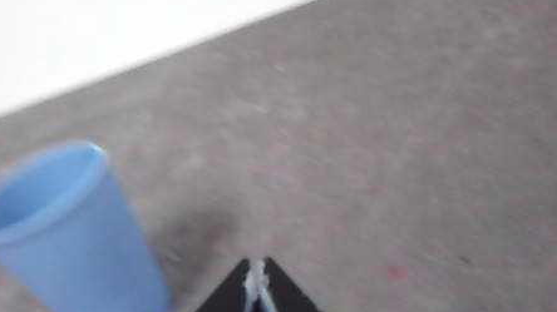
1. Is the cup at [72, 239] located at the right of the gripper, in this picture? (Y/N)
N.
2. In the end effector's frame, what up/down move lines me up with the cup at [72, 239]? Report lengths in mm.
You'd move 70 millimeters down.
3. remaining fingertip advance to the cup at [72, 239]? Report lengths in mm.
I'd say 142 millimeters.
